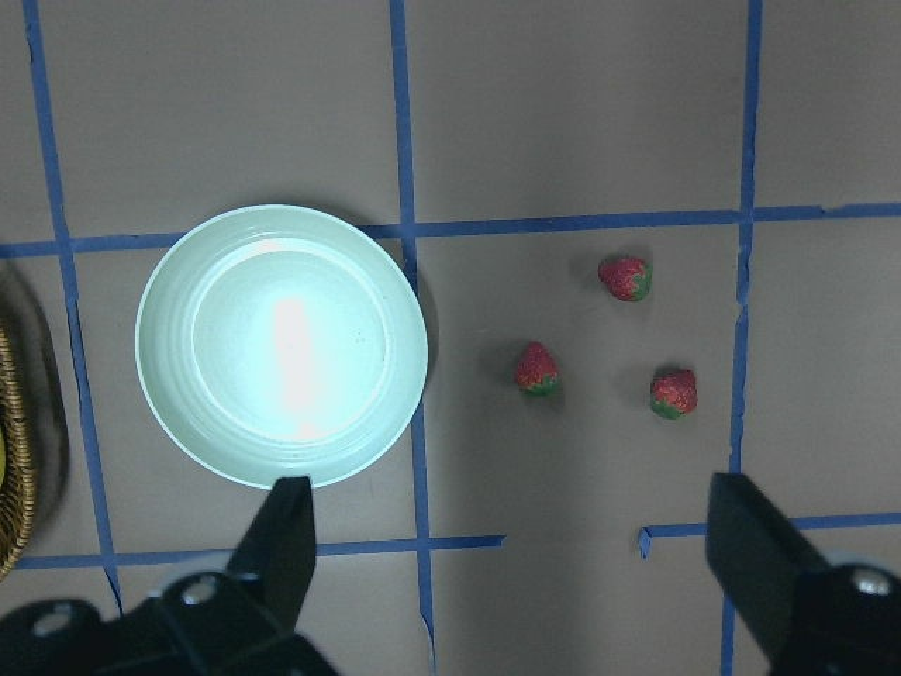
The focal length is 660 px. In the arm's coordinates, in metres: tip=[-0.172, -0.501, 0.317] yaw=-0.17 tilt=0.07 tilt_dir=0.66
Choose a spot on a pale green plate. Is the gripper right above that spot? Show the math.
Pale green plate: pixel (279, 330)
Spot straight below the gripper: (466, 322)
Gap right in the picture ≈ -0.131 m
Gap up in the picture ≈ -0.001 m
Picture right, in the arm's axes = (cos(yaw), sin(yaw)) = (cos(-0.17), sin(-0.17)) = (0.986, -0.169)
Picture up, in the arm's axes = (-sin(yaw), cos(yaw)) = (0.169, 0.986)
Move = gap right × picture right + gap up × picture up = -0.131 × (0.986, -0.169) + (-0.001) × (0.169, 0.986) = (-0.129, 0.021) m
Goal = tip + move = (-0.172, -0.501) + (-0.129, 0.021) = (-0.301, -0.480) m
Length of the move = √((-0.129)² + 0.021²) = 0.131 m
Lined up (within 0.02 m)? 0.131 ≥ 0.02, so no
